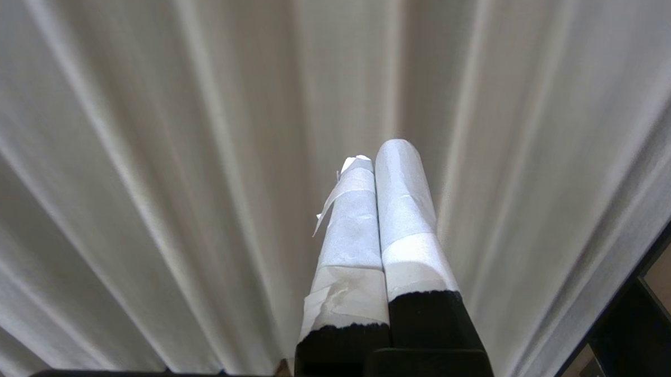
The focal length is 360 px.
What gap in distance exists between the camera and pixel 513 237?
0.642m

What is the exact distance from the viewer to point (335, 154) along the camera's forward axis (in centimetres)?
56.8

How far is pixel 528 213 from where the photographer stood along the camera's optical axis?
60.3 cm

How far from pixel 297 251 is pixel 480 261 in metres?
0.345

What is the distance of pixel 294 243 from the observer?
652mm

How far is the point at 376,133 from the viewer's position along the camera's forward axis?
0.506m

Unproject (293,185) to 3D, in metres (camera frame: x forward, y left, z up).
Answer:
(0.596, 0.069, 0.005)

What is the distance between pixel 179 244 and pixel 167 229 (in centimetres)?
4.0

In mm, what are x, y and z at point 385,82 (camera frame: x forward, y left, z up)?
(454, -63, 134)

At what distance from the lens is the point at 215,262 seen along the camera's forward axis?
27.03 inches

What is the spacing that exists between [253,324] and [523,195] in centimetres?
62.0

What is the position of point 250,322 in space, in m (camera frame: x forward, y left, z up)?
(0.811, 0.190, -0.300)

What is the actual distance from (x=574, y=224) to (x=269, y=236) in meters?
0.498

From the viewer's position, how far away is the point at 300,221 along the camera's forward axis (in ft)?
2.096

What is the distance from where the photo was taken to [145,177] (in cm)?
51.8

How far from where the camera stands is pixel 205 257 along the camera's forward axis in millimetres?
659
